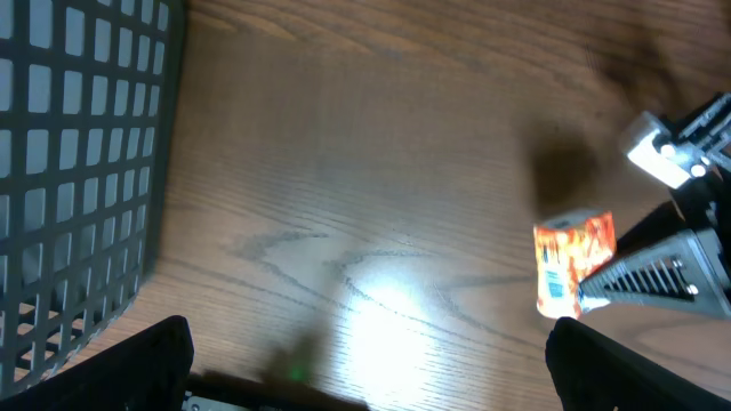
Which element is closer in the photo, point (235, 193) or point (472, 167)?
point (472, 167)

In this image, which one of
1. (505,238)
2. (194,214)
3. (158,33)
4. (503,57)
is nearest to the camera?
(158,33)

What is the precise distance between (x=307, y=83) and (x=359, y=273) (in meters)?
0.197

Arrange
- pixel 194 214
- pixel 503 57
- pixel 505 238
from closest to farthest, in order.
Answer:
1. pixel 503 57
2. pixel 505 238
3. pixel 194 214

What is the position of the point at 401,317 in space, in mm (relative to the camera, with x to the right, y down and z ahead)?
(35, 119, 394)

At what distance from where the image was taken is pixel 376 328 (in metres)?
0.399

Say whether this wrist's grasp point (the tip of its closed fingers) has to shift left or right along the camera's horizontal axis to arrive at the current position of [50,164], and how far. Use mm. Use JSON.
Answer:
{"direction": "left", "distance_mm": 196}

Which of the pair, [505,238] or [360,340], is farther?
[360,340]

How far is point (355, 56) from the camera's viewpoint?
0.349 m

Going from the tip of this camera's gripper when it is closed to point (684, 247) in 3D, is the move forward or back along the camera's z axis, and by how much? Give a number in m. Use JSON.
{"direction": "forward", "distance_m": 0.124}

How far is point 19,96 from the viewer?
0.643 feet

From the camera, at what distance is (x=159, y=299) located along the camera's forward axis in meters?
0.417

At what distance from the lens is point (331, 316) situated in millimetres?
401

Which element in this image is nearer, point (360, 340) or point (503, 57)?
point (503, 57)

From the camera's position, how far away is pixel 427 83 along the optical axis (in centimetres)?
34.8

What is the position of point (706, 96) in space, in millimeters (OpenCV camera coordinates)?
(303, -98, 329)

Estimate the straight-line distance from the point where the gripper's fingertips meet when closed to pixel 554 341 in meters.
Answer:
0.048

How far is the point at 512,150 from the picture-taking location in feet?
1.156

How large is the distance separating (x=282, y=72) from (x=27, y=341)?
0.284 m

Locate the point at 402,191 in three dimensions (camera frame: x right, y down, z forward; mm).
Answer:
(34, -15, 369)

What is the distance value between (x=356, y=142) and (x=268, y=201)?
110 millimetres

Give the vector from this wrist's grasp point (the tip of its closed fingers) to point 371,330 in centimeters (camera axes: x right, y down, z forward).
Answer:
(0.5, 10.0, 30.5)

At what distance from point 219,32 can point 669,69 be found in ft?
1.365

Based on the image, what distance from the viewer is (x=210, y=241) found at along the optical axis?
0.398m

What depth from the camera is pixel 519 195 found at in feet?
1.180

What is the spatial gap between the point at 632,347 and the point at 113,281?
20.03 inches

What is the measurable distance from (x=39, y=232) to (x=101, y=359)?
8.84 inches
